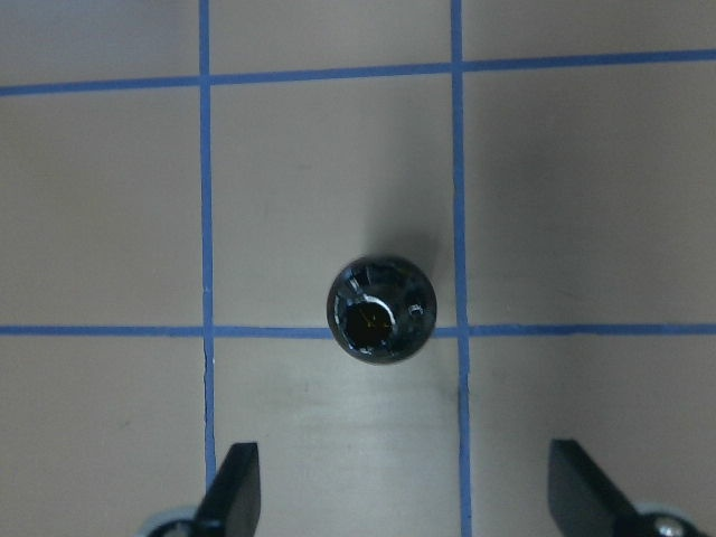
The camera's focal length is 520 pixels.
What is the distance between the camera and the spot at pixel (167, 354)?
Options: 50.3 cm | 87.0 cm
50.3 cm
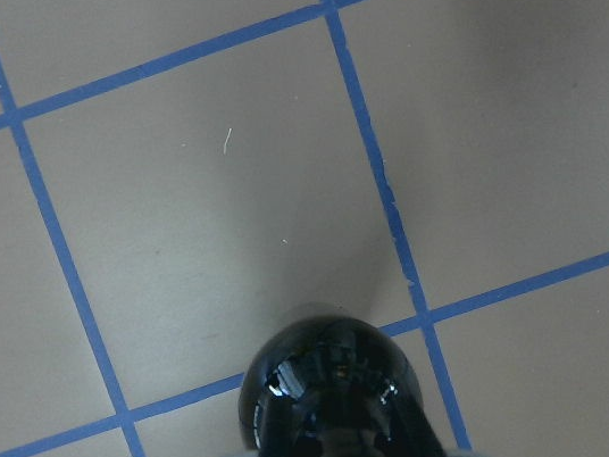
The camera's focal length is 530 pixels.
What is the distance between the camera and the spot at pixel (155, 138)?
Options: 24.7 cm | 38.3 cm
38.3 cm
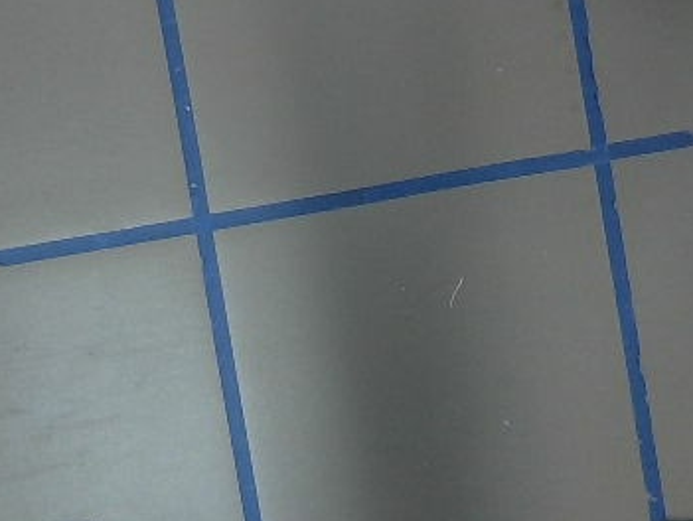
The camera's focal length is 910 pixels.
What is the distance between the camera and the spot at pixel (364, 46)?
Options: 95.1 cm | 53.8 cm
53.8 cm
